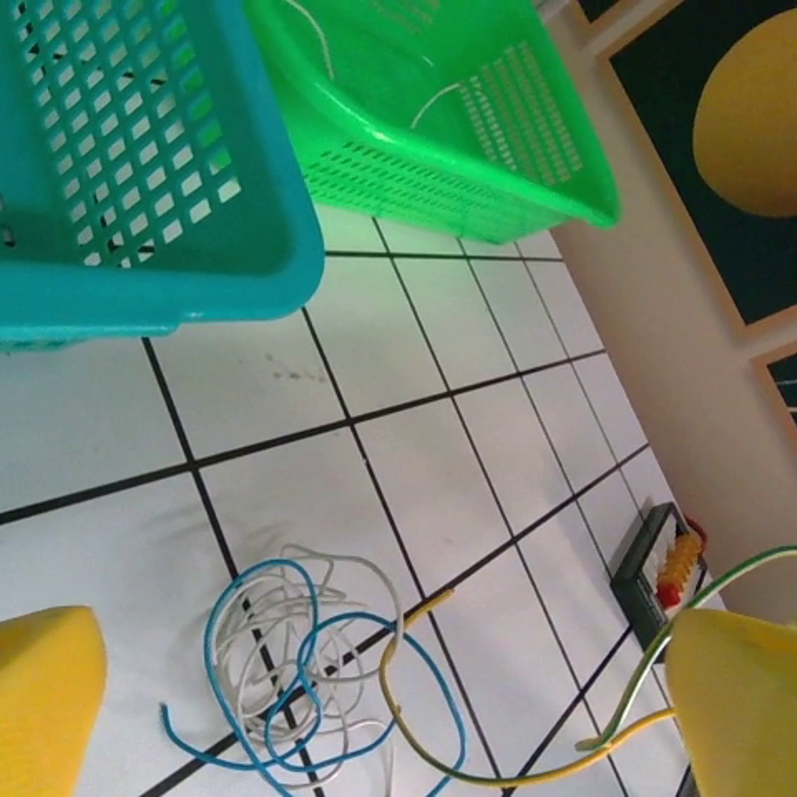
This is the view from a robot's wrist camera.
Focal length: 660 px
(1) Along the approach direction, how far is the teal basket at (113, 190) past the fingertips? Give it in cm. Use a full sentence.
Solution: Along where the gripper points, the separation between its tips and the teal basket at (113, 190) is 18 cm.
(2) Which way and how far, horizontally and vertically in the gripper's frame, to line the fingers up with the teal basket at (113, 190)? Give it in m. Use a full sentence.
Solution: To center the teal basket at (113, 190) on the tool axis, the gripper moves 0.10 m left and 0.04 m up.
